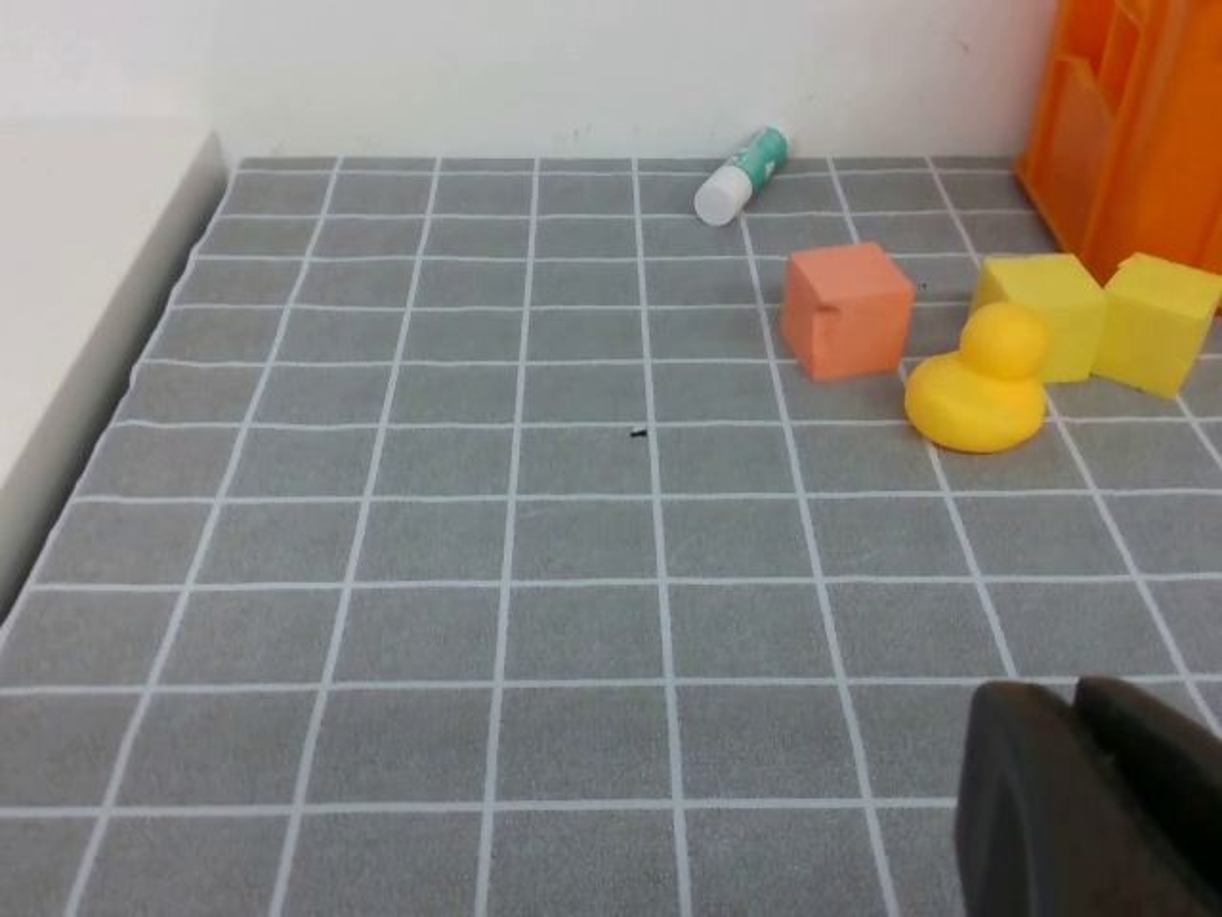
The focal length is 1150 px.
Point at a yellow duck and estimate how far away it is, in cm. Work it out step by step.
Location: (974, 400)
Endpoints: (970, 452), (982, 307)
Size in pixels = sqrt((982 - 970)**2 + (452 - 307)**2) = 145 px
Actual size ~ 5.3 cm
Distance = focal length * actual size / size in pixels = 1150 * 5.3 / 145 = 42.0 cm
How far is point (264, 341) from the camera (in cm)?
46.9
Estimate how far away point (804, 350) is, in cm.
45.0
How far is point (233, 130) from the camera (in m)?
0.583
